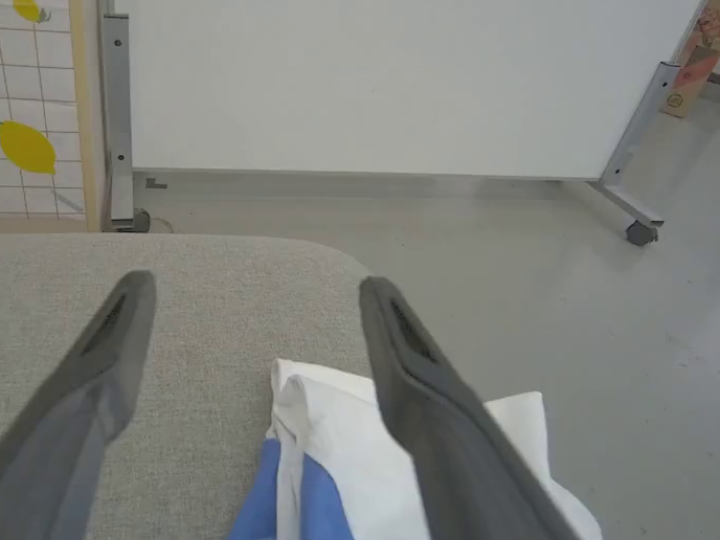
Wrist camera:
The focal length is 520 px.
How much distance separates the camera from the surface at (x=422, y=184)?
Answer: Roughly 130.3 cm.
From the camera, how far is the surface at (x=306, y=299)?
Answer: 36.0 cm from the camera.
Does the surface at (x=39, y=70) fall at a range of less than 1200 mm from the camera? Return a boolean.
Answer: true
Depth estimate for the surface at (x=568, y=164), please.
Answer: The camera is 131.9 cm from the surface at (x=568, y=164).
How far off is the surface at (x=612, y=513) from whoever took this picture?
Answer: About 71.2 cm.
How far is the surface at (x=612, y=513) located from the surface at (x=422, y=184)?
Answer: About 78.7 cm, straight-line.
